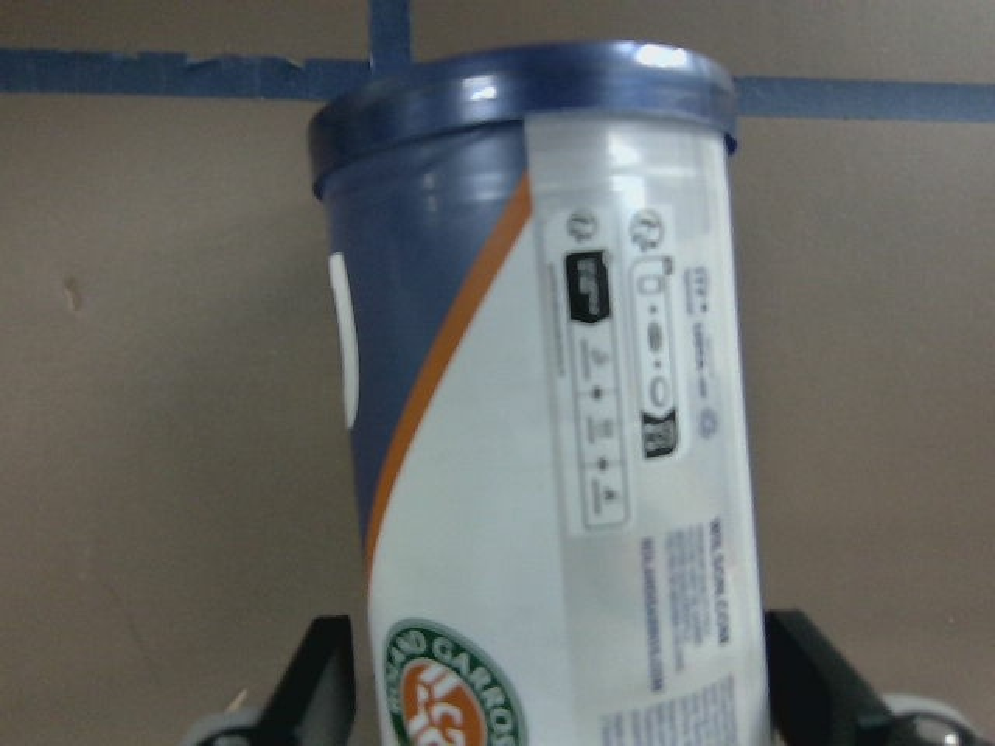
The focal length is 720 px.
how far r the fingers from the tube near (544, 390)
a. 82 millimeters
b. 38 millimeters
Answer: a. 82 millimeters
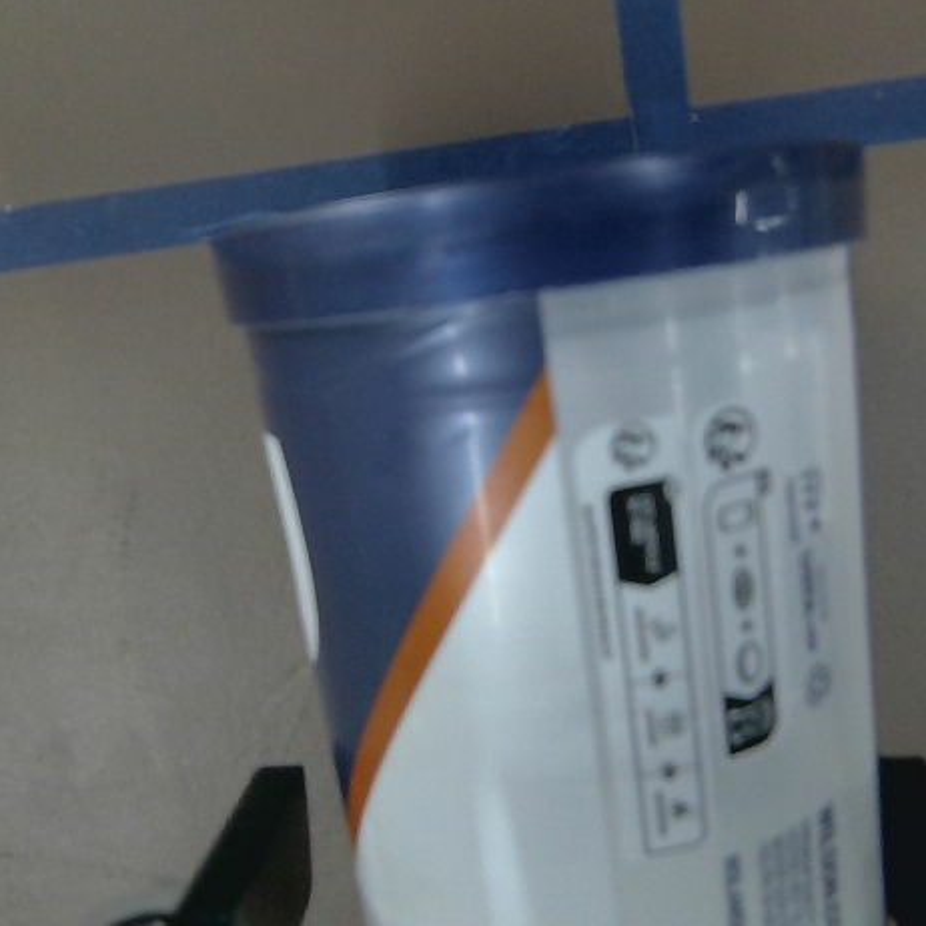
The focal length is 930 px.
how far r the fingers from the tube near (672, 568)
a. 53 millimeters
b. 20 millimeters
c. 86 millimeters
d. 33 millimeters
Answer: c. 86 millimeters
